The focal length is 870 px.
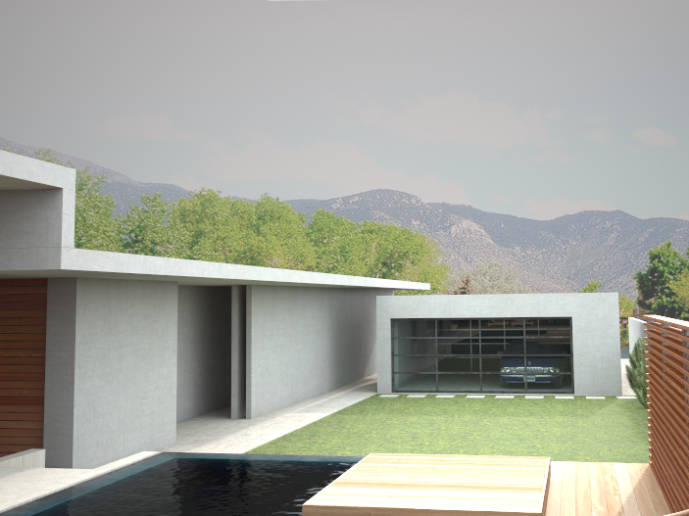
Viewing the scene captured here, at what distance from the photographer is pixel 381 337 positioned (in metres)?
25.0

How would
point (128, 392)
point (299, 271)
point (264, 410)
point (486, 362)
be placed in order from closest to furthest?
1. point (128, 392)
2. point (299, 271)
3. point (264, 410)
4. point (486, 362)

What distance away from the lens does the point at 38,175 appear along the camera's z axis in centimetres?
956

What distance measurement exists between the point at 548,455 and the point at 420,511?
7.61 metres

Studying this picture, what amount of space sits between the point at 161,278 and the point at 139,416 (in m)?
2.42

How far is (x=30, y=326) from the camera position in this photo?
13414 millimetres

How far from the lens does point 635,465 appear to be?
10027mm

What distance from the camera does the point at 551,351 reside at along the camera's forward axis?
23.9 metres

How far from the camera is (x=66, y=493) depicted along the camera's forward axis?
935 cm

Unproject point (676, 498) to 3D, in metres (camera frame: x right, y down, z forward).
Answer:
(2.90, 2.11, 7.51)

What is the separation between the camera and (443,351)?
24.7 m

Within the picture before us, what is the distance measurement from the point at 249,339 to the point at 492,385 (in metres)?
7.97

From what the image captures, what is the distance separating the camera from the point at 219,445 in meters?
16.0

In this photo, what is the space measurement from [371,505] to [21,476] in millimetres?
4929

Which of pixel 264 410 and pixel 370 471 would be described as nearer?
pixel 370 471

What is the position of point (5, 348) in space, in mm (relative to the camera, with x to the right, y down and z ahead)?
(-5104, 1351, 13513)

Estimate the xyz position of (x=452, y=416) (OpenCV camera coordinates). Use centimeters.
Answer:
(243, 356, 1951)

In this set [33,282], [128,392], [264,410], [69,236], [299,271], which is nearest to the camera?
[69,236]

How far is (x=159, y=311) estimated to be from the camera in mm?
15451

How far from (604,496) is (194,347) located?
1323cm

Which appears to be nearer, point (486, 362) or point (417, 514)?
point (417, 514)

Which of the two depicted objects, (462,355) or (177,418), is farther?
(462,355)

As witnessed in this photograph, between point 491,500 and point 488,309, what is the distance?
56.0 ft
